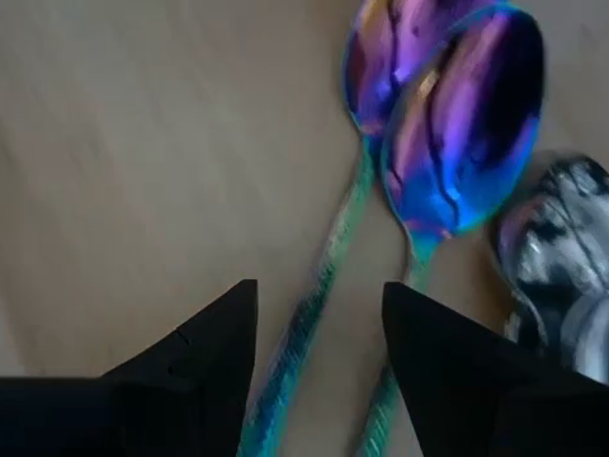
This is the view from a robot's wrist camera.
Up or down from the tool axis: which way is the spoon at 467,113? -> up
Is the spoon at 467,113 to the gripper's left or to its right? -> right
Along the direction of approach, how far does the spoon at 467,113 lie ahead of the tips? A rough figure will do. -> roughly 2 cm
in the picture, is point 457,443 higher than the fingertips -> no
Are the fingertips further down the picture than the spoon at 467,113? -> yes
